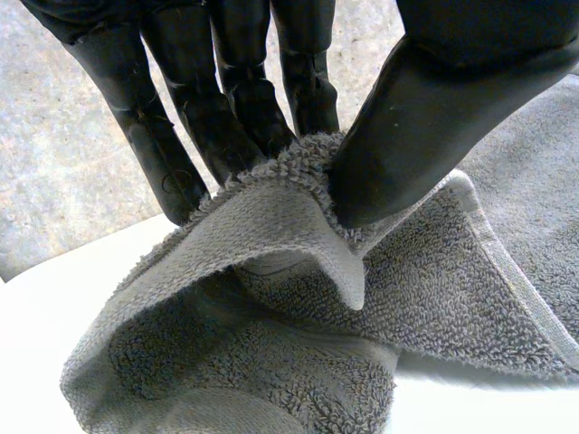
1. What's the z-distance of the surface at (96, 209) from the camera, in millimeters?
It's 581 mm away.
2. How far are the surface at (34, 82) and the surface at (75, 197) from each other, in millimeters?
Just about 174 mm.
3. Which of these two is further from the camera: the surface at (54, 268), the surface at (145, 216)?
The surface at (145, 216) is more distant.
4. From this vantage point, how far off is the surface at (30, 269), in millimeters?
It's roughly 556 mm from the lens.
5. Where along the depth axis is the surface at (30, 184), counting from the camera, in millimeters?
Somewhere near 540 mm.
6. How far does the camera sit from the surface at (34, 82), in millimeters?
Depth: 509 mm.
